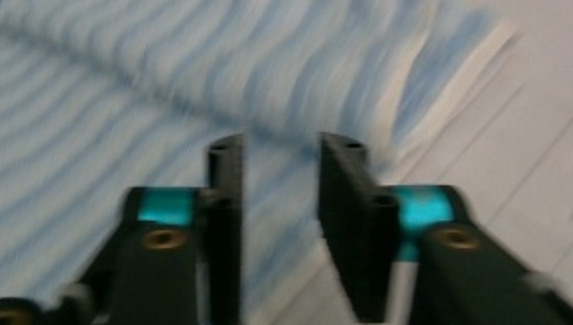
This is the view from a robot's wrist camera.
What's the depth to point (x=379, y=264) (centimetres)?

Roughly 8 centimetres from the viewpoint.

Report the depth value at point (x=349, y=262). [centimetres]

The camera is 8 centimetres from point (x=349, y=262).

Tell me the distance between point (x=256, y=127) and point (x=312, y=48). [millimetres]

The distance is about 43 millimetres.

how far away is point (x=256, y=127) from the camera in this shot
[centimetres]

The camera is 17 centimetres from point (x=256, y=127).

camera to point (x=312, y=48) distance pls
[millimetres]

Its depth is about 180 millimetres.

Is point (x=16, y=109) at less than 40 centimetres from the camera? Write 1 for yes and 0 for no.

1

